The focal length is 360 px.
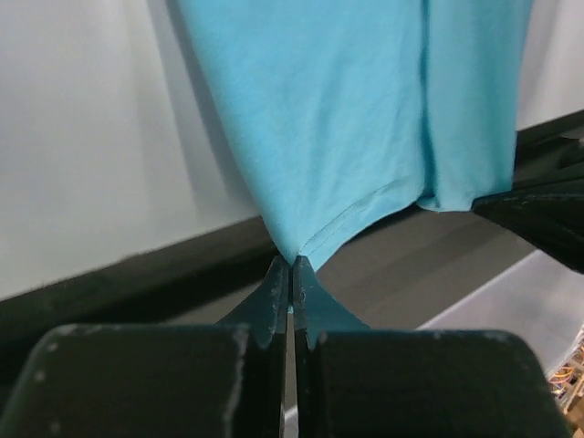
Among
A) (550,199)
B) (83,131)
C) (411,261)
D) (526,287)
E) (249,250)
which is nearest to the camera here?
(83,131)

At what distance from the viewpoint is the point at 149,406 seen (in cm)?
3.0

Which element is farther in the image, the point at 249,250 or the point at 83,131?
the point at 249,250

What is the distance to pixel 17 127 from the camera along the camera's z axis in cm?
11.0

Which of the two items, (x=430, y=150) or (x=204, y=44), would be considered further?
(x=430, y=150)

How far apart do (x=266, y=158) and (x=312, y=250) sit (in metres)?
0.05

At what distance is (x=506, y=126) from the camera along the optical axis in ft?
0.75

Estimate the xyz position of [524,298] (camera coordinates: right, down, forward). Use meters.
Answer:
(0.293, 0.104, 0.444)

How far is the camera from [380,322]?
0.27m

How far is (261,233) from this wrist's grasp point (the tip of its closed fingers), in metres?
0.04

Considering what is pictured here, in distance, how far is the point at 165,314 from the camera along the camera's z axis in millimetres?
166

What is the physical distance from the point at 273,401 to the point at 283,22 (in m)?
0.13

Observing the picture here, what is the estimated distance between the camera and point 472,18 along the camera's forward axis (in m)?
0.19

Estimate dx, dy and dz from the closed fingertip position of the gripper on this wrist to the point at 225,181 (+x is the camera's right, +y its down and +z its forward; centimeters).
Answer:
(-2.8, -3.3, 0.7)

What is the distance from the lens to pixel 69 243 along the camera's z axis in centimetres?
13.1

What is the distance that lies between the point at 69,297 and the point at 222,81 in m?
0.10

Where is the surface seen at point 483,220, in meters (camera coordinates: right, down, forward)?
(0.162, 0.003, 0.300)

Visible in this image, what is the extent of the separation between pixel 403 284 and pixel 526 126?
16.3 centimetres

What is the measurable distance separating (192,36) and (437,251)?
231mm

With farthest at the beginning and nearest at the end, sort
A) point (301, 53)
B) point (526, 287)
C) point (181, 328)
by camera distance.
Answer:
point (526, 287), point (301, 53), point (181, 328)

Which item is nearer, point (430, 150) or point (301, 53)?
point (301, 53)

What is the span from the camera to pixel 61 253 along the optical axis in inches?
5.13

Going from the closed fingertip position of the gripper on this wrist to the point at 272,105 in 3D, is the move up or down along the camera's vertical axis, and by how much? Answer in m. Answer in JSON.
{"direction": "up", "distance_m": 0.064}

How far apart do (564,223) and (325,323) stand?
0.702 ft

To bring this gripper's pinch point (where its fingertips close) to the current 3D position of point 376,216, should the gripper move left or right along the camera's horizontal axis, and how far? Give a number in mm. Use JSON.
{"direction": "right", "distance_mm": 51}

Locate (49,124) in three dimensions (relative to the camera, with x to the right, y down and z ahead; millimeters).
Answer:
(-78, -30, 114)

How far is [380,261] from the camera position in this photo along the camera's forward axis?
0.24m
